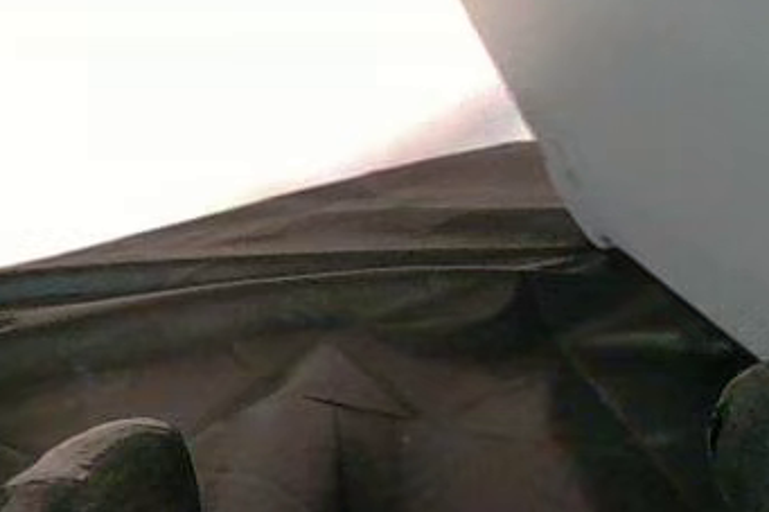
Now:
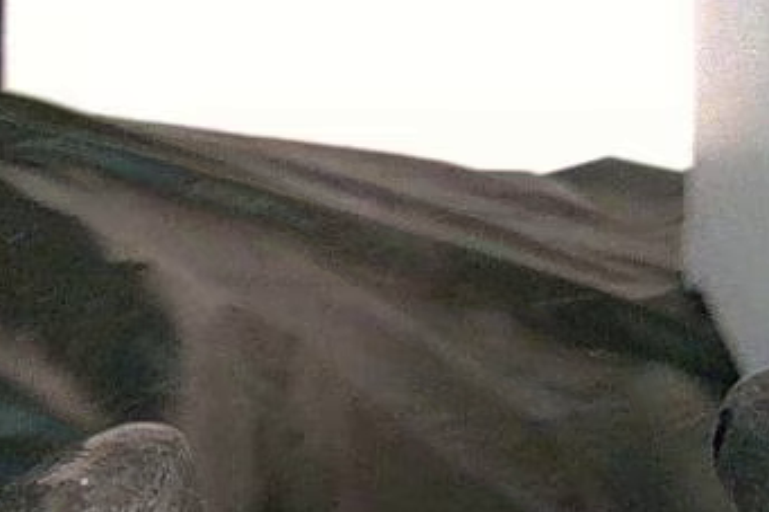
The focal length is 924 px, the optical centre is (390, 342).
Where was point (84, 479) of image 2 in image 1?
on the gripper
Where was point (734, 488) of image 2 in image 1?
on the gripper
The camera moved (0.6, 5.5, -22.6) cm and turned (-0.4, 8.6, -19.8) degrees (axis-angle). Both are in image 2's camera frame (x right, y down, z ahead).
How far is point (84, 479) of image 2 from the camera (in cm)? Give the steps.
Same point in image 1: it moves with the camera, so can't triangulate
Estimated depth ≈ 8.0 cm
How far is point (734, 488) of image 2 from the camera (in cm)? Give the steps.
Same point in image 1: it moves with the camera, so can't triangulate
Estimated depth ≈ 10.5 cm
